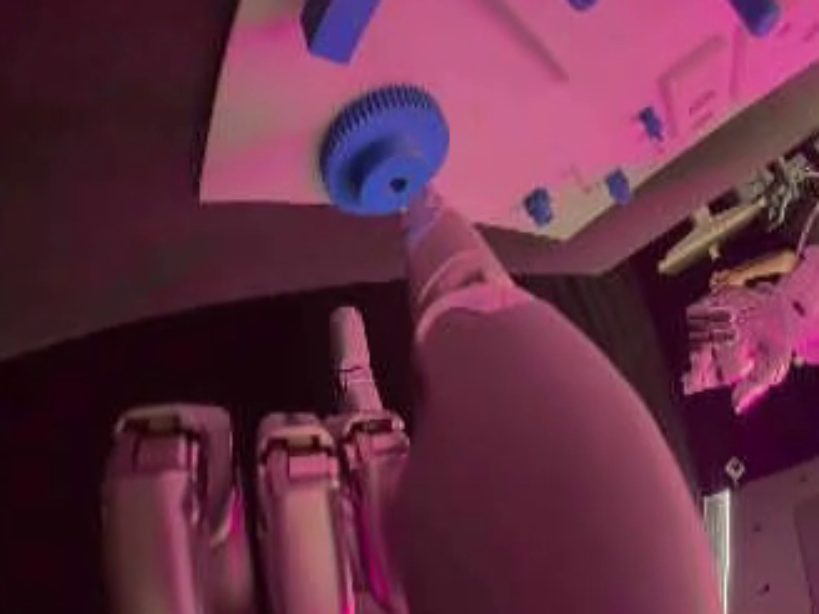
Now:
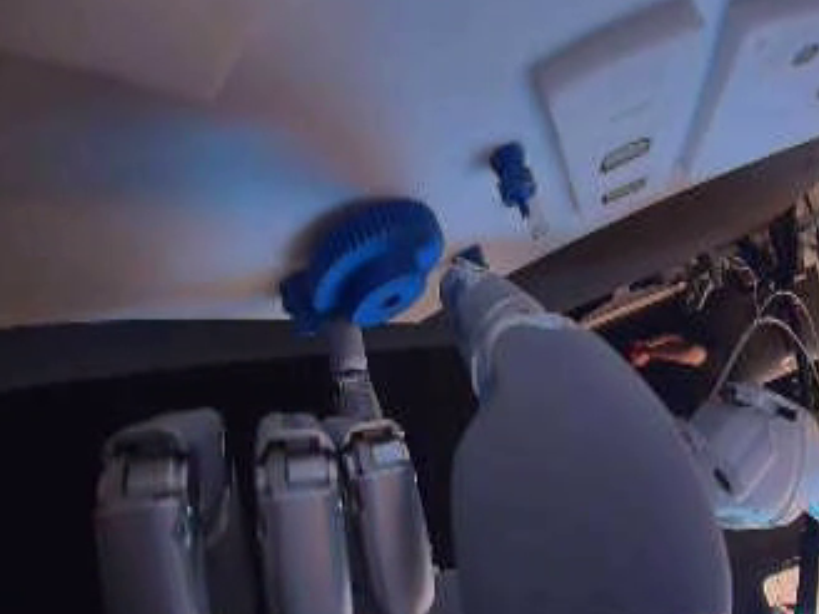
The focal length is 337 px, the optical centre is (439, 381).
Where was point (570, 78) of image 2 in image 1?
[677, 77]
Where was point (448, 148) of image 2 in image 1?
[625, 112]
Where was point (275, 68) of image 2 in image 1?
[587, 83]
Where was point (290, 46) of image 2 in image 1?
[595, 76]
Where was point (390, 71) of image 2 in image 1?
[617, 84]
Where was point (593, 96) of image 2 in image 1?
[686, 81]
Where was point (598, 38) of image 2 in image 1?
[686, 58]
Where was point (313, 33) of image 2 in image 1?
[603, 73]
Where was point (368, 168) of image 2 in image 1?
[594, 124]
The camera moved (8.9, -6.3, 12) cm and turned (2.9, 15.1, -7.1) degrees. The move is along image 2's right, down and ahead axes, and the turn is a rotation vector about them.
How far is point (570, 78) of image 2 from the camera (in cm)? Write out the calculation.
Match in image 1: (677, 77)
Lens distortion: too large to triangulate
Depth ≈ 7.4 cm
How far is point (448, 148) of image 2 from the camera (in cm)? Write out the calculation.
Match in image 1: (625, 112)
Lens distortion: too large to triangulate
Depth ≈ 10.1 cm
